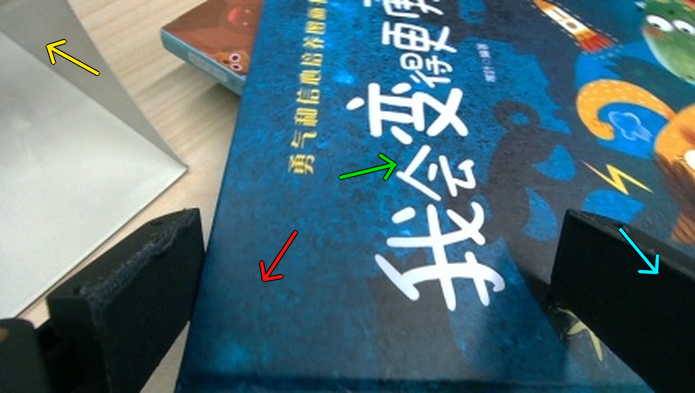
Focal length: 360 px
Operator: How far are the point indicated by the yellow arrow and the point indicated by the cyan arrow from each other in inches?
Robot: 8.0 in
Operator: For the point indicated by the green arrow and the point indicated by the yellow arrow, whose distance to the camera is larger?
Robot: the point indicated by the yellow arrow
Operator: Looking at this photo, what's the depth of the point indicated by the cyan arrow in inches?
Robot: 2.4 in
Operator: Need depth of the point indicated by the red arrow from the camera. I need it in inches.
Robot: 3.2 in
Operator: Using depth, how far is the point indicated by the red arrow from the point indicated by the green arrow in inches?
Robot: 1.8 in
